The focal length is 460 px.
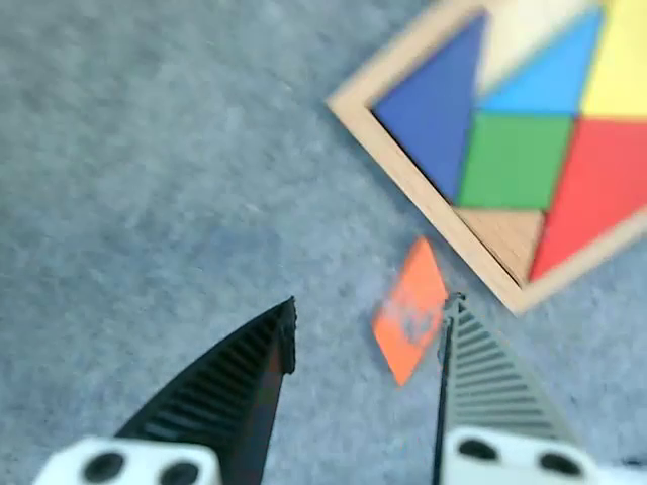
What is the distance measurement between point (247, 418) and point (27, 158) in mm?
147

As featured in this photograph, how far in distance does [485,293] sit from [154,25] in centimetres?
16.5

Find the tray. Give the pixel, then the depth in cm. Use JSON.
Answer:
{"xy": [399, 167], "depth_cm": 16.6}

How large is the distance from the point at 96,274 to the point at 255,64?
112mm

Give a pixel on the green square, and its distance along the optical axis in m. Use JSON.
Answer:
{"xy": [516, 161], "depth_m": 0.164}

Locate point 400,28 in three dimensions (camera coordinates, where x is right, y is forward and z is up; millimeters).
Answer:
(26, 155, 72)

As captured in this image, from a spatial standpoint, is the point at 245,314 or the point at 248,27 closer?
the point at 248,27

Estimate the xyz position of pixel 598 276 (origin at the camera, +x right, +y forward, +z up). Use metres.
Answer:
(0.117, 0.194, -0.015)

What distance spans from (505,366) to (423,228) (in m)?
0.10

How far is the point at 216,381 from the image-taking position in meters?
0.10

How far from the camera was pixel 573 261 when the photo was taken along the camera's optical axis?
0.595 ft

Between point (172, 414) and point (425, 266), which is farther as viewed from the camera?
point (425, 266)

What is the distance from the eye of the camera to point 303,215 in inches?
7.23

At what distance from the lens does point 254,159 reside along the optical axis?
17.4cm

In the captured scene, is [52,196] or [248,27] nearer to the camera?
[248,27]

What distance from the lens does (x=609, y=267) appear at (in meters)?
0.19

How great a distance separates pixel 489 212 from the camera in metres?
0.17

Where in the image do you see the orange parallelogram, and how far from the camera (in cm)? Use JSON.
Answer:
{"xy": [409, 323], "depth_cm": 20.4}

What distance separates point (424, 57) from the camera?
0.15m

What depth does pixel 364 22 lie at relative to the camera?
0.15m
